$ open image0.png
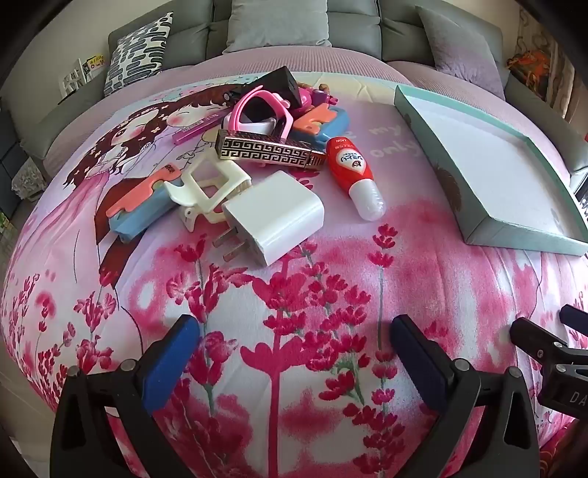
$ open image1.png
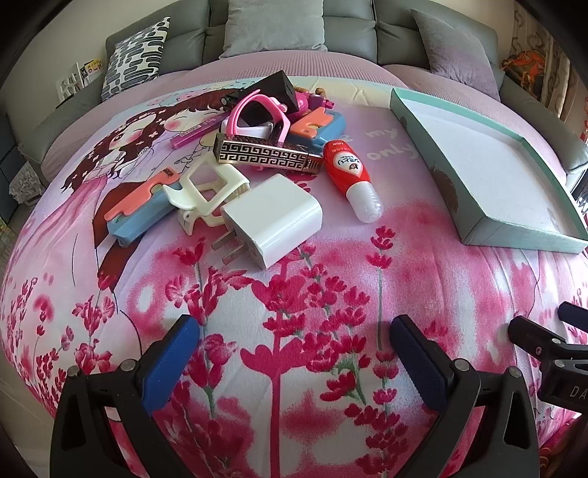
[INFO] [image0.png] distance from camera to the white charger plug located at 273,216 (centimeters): 11.2
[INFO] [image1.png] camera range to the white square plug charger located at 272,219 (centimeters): 11.2
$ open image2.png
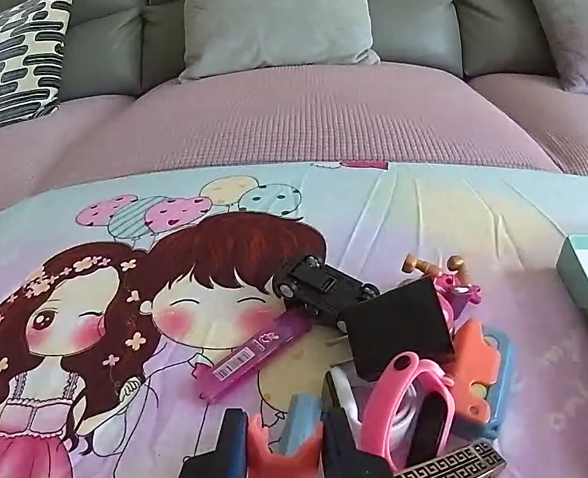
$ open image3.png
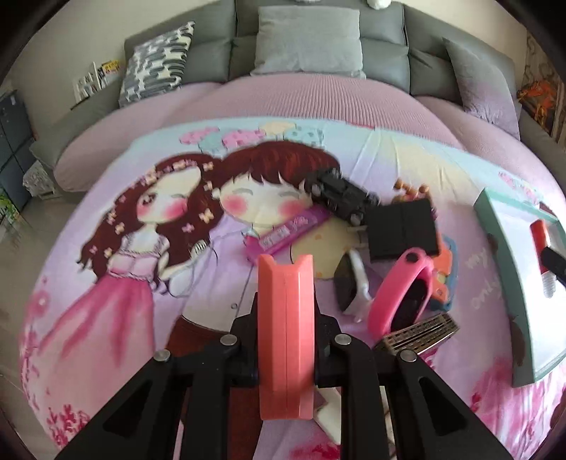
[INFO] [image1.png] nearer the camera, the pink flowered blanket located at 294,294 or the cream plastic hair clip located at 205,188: pink flowered blanket
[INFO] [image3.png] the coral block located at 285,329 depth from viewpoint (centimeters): 7.4
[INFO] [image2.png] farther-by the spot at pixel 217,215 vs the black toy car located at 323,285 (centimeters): 10.5
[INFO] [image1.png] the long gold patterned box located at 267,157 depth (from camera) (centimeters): 14.2
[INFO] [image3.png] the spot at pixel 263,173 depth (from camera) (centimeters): 23.0
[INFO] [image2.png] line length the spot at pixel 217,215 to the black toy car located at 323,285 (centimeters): 14.5
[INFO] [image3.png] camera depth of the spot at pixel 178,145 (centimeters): 28.6
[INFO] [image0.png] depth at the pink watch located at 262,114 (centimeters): 17.5
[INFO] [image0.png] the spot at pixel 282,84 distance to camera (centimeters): 15.3
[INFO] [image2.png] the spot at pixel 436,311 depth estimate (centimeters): 19.5
